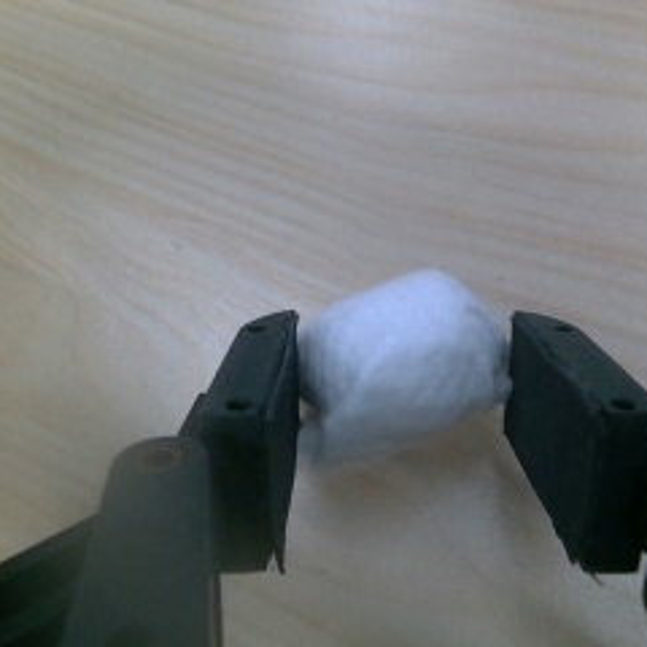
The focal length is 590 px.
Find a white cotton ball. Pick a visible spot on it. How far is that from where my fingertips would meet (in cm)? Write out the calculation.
Where the fingertips would meet: at (398, 357), depth ≈ 11.2 cm
White cotton ball: at (403, 349), depth ≈ 9.2 cm
Ahead = object depth - fingertip depth = 9.2 - 11.2 = -2.0 cm
Right of the fingertips ≈ -0.1 cm
Down from the fingertips ≈ -0.2 cm
Distance = √(ahead² + right² + down²) = √((-2.0)² + (-0.1)² + (-0.2)²) = 2.0 cm
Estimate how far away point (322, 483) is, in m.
0.12
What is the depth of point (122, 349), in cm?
14.5
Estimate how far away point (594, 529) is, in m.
0.07
